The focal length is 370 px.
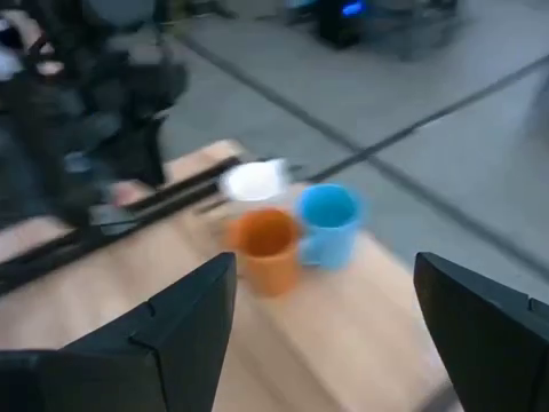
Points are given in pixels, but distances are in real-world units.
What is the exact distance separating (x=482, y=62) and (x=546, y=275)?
2.339 metres

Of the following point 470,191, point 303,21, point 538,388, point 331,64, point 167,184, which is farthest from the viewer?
point 303,21

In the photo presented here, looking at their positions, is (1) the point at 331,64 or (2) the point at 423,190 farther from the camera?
(1) the point at 331,64

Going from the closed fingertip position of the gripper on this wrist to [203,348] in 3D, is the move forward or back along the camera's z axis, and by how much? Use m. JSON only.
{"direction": "back", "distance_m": 0.032}

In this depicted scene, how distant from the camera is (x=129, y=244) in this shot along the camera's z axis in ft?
2.602

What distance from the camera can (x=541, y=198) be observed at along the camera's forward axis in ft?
6.459

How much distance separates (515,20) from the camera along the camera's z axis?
3.901 m

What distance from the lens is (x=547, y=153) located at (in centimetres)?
223.6

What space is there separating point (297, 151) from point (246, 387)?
1.965 meters

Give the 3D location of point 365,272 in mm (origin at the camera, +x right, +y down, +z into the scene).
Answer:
(129, 95, 521)

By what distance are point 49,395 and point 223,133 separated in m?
2.674

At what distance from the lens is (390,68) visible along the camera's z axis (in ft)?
10.546

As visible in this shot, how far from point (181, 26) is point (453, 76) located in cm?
303.3

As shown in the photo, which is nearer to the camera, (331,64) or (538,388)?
(538,388)

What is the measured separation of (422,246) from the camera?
5.878ft

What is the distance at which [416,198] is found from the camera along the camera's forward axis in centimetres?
203.9

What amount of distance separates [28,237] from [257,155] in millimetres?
1695

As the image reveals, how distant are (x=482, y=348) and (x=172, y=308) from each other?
0.205ft

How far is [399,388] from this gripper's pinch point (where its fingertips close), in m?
0.372

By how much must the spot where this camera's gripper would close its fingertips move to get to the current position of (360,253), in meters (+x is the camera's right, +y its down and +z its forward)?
(0.110, 0.052, 0.436)

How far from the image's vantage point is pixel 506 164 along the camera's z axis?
7.207 ft

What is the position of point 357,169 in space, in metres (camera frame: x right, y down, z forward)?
(0.509, -0.220, 2.246)

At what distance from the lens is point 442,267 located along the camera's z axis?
0.296 feet

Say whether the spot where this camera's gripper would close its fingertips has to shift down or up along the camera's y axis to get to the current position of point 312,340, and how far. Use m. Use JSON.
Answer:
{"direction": "down", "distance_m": 0.147}

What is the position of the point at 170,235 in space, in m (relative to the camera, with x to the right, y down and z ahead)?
(-0.217, 0.061, 0.803)

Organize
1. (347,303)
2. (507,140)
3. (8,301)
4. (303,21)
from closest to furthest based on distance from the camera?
(347,303) < (8,301) < (507,140) < (303,21)
